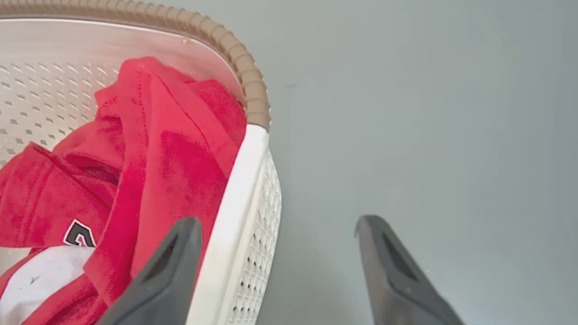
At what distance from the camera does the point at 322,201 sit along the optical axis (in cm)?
30.5

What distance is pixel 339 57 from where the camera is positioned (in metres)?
0.354

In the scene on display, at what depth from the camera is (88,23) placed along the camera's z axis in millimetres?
242

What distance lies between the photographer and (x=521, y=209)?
278 millimetres

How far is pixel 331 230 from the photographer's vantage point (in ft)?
0.971

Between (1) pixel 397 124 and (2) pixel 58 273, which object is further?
(1) pixel 397 124

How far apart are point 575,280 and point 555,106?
12.5cm

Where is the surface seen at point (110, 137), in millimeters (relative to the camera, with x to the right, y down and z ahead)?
(-109, -15, 237)

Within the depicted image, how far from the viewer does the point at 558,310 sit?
25.0 cm

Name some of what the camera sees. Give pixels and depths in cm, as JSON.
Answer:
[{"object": "handle", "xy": [225, 246], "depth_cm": 14.7}]

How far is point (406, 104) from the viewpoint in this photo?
324mm

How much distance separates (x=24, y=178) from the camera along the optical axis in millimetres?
234

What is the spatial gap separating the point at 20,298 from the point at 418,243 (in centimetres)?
27.4

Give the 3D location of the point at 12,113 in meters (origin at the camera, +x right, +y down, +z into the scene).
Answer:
(-0.219, -0.039, 0.301)

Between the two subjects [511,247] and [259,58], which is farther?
[259,58]

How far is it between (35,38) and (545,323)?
0.379 m

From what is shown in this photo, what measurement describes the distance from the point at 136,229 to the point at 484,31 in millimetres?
306
